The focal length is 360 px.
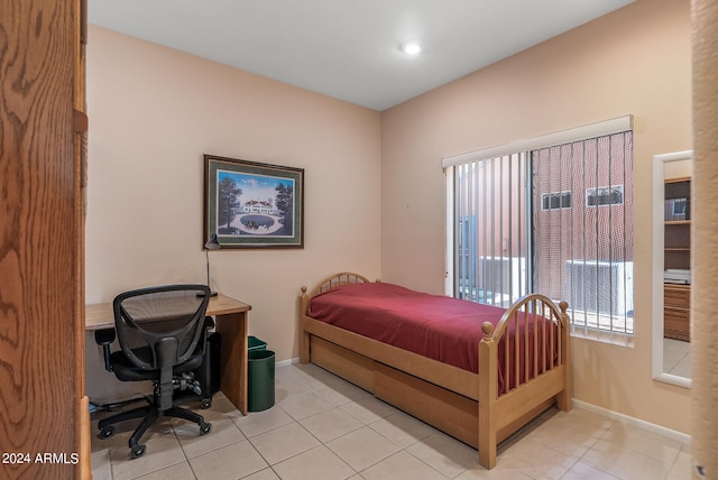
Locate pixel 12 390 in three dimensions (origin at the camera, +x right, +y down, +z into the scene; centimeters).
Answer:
(-53, 23, 54)

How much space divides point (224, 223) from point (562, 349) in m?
2.86

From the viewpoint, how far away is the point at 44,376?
1.86ft

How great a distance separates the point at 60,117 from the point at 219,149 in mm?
2713

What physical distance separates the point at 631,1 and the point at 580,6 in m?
0.31

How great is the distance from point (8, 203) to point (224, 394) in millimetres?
2660

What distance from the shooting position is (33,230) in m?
0.56

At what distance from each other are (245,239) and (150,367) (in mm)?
1389

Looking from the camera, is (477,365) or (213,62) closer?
(477,365)

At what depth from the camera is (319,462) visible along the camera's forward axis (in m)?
2.01

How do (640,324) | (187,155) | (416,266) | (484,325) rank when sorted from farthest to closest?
(416,266) > (187,155) > (640,324) > (484,325)

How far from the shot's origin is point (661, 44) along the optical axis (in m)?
2.25

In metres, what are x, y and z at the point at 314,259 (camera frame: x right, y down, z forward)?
(-0.46, 0.21, 3.74)

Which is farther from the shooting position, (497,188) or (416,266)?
(416,266)

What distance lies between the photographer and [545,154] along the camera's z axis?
282 cm

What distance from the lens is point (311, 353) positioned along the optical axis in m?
3.58

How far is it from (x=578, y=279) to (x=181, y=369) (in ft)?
9.15

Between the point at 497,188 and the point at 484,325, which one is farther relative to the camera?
the point at 497,188

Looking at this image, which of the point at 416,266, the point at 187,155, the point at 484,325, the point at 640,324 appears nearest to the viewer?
the point at 484,325

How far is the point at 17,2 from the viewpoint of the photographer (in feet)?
1.78

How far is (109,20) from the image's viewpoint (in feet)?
8.25

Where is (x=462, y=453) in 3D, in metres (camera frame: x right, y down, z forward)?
(0.60, 1.25, 2.08)

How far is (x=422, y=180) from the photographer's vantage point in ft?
12.5
